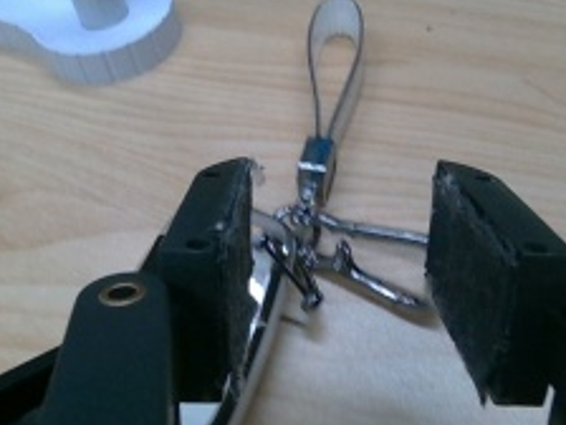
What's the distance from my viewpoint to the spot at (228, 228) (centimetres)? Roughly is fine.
Around 8 centimetres.
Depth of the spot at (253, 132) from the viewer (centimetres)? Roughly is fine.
Depth: 20 centimetres.
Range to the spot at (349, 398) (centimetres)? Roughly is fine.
It's about 14 centimetres away.
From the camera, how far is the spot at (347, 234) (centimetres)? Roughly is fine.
The spot at (347, 234) sits about 17 centimetres away.
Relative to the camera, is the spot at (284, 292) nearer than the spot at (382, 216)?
Yep.
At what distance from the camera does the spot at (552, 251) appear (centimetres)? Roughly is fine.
7 centimetres, roughly.
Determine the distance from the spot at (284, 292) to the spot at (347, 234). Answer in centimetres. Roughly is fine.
Estimated: 3 centimetres.
